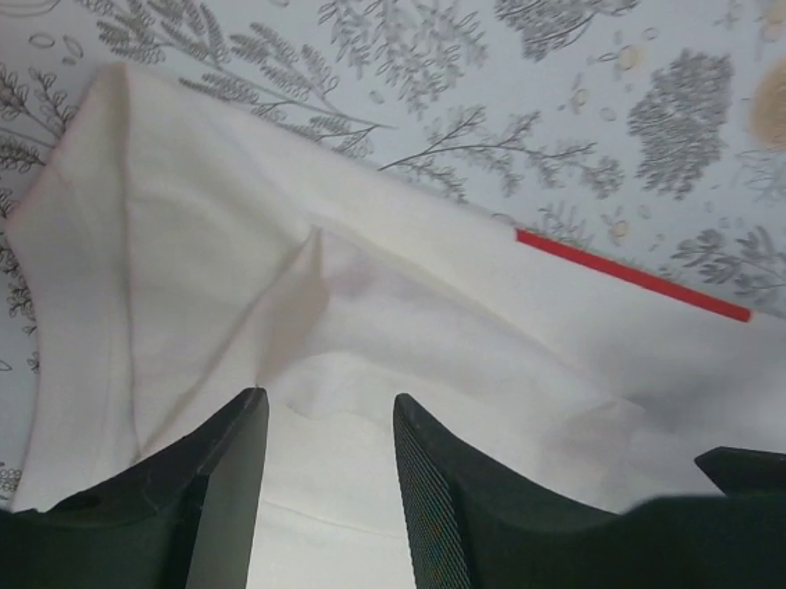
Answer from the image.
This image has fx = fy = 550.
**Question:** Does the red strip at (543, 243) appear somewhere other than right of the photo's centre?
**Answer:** no

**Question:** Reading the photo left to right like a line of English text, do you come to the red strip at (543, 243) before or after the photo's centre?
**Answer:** after

